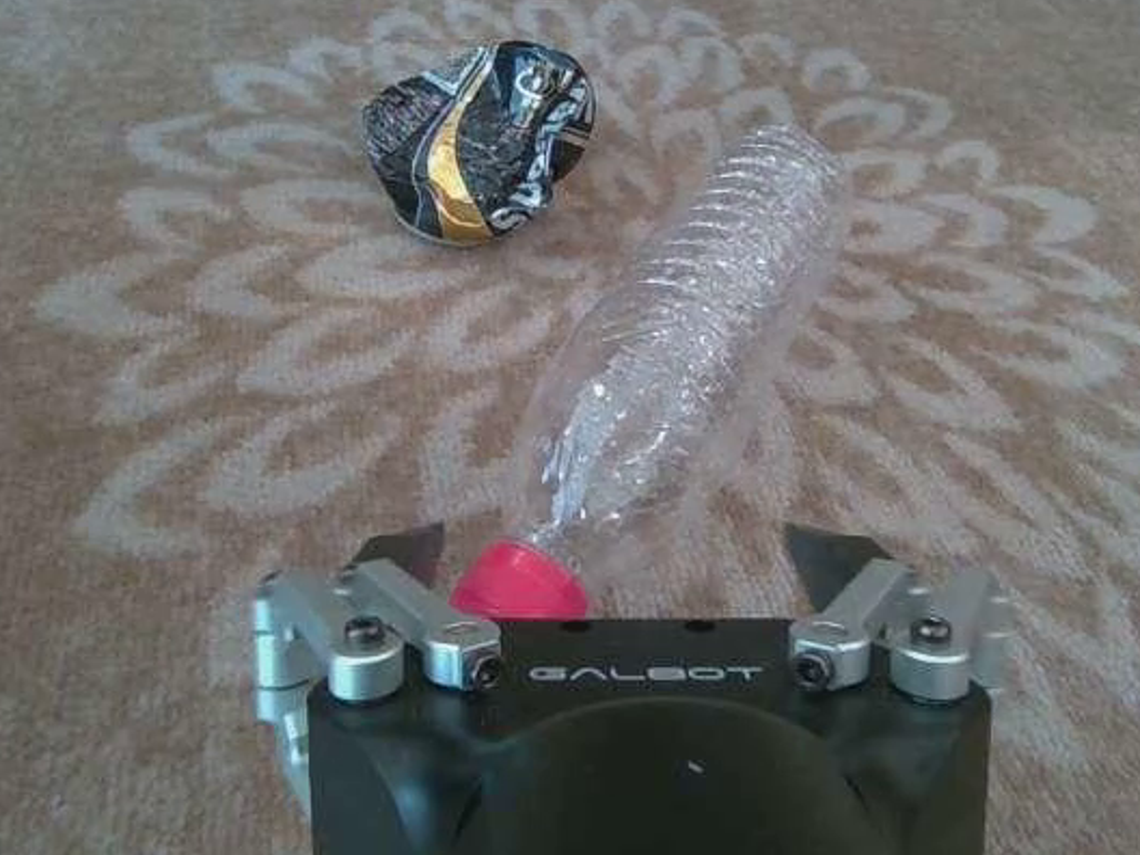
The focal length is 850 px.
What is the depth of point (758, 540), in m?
0.266
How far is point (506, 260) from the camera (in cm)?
33.6
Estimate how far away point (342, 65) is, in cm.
41.5
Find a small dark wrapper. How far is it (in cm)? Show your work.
Position in the image: (471, 141)
Edge pixels: (385, 188), (592, 95)
Apparent size = √((592 − 385)² + (188 − 95)²) = 227 px
True size ≈ 9.0 cm
Depth = focal length × true size / apparent size = 850 × 9.0 / 227 = 33.7 cm
